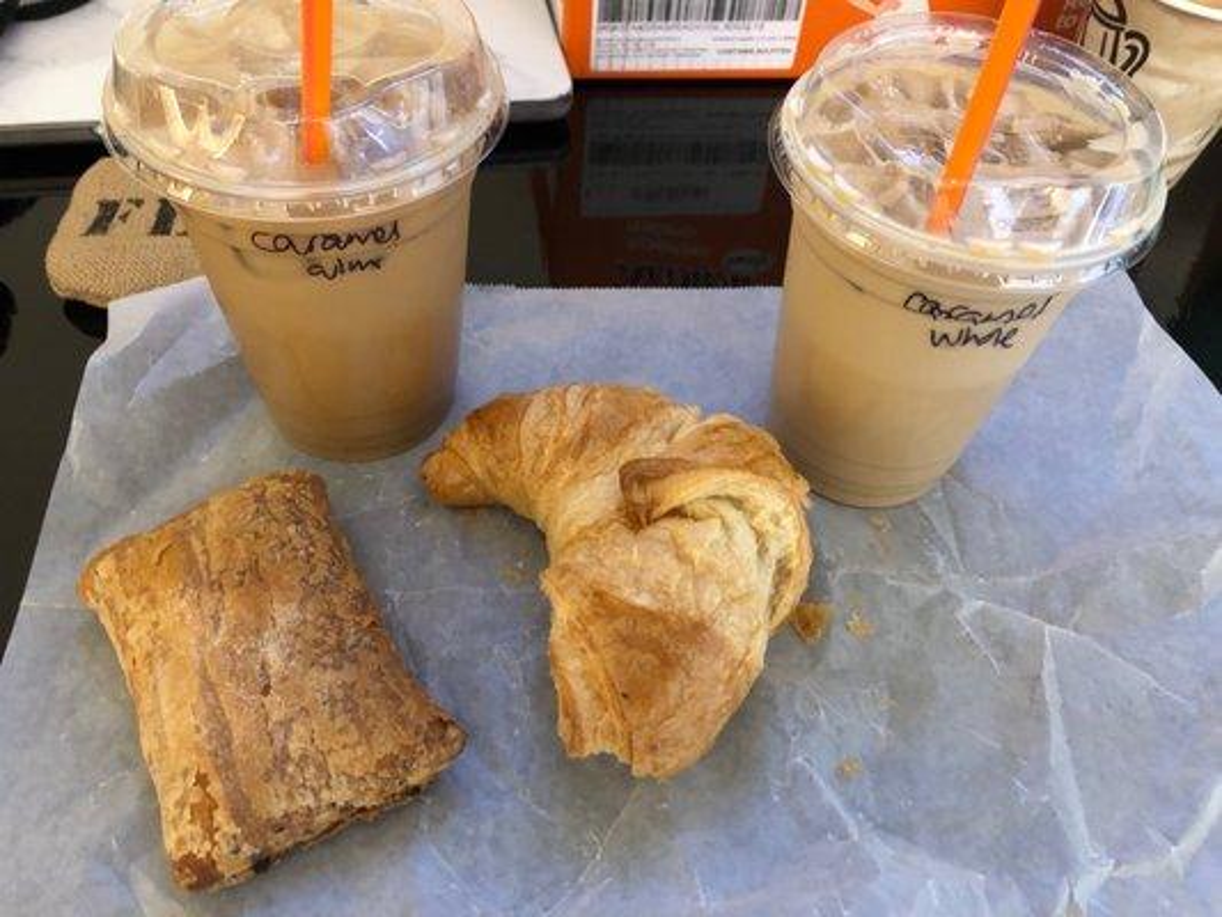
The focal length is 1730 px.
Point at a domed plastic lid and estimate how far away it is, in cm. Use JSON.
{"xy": [1023, 175], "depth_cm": 42.5}
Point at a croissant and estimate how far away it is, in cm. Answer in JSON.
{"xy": [643, 555], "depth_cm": 43.1}
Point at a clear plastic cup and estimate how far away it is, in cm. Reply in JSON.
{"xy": [913, 285], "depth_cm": 43.3}
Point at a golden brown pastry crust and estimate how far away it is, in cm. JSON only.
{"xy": [260, 679], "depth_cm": 42.7}
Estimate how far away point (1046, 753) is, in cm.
45.8
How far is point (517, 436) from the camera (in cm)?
48.0
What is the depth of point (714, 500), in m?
0.44
